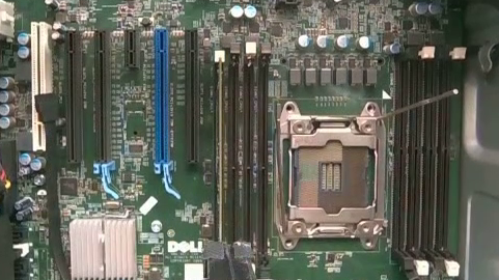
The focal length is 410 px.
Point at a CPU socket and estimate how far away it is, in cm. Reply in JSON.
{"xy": [329, 157], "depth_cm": 28.0}
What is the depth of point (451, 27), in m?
0.279
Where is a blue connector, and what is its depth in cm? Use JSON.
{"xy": [163, 165], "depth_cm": 27.2}
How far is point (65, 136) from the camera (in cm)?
27.8
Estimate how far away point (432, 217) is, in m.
0.282
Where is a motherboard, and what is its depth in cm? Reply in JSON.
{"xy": [227, 96], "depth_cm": 28.1}
